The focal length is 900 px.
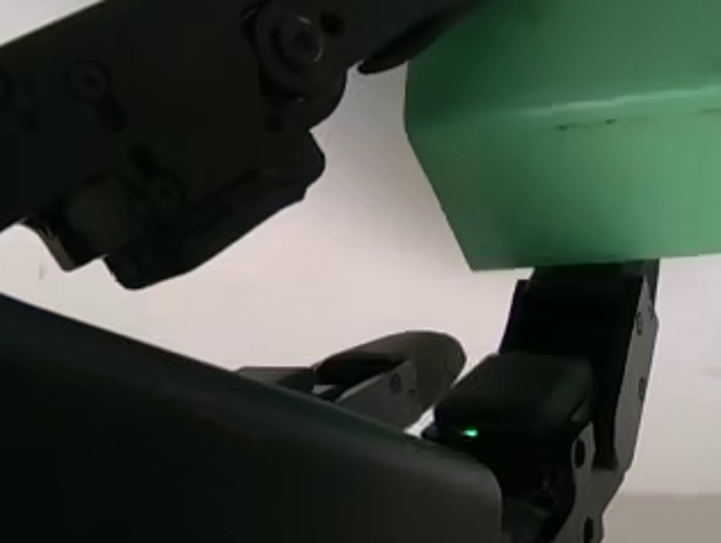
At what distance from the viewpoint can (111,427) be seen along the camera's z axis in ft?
0.204

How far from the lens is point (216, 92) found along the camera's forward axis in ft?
0.292

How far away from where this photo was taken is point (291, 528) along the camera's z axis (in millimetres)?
72

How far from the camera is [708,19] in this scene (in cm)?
11.4

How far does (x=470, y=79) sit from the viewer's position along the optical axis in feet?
0.402

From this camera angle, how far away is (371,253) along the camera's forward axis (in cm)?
27.9

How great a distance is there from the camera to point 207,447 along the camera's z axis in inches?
2.64

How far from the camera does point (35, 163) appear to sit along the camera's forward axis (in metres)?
0.078

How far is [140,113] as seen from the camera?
0.084m
